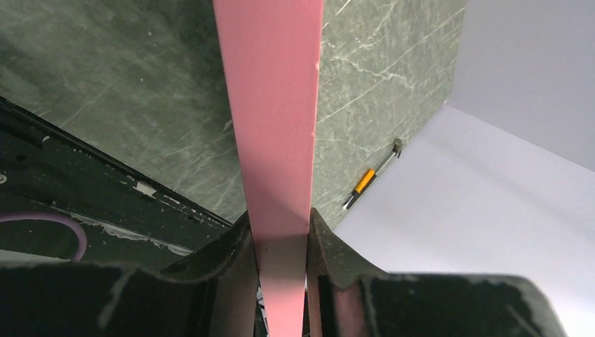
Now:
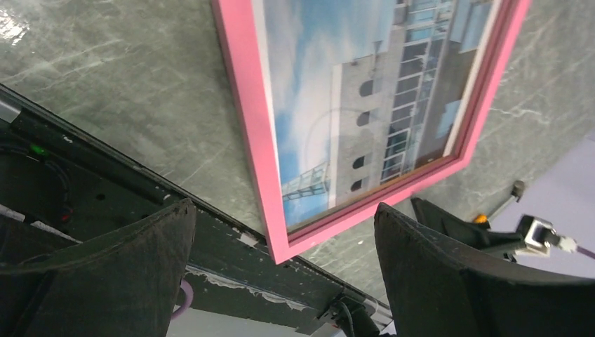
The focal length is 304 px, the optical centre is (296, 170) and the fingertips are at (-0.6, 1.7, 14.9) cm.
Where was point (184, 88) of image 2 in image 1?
[53, 22]
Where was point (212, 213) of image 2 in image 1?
[102, 158]
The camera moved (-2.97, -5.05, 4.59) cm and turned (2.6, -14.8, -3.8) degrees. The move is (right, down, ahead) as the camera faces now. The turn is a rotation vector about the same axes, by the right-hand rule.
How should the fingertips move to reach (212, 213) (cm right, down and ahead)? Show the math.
In image 1: (102, 158)
Lens distortion: small
Corrected for the turn = (102, 158) rotated by (-2.6, 14.8, 3.8) degrees = (199, 164)
Parallax in y = 164 - 213 = -49 px
Pixels from centre = 164 - 170 = -6 px
Depth = (focal length · move down - pixels from centre · move ahead) / parallax = (304 · (-5.05) - (-6) · 4.59) / (-49) = (-1535.2 - (-27.54)) / (-49) = -1507.66 / (-49) = 30.8 cm
Right of the camera = (x - centre x) · depth / focal length = (212 - 296) · 30.8 / 304 = -8.5 cm
Down from the camera = (y - centre y) · depth / focal length = (213 - 170) · 30.8 / 304 = 4.4 cm
Offset = (right, down, depth) - fingertips = (-8.5, 4.4, 30.8) - (-0.6, 1.7, 14.9) = (-7.9, 2.7, 15.9) cm
Would closing now pinch that exact spot? no
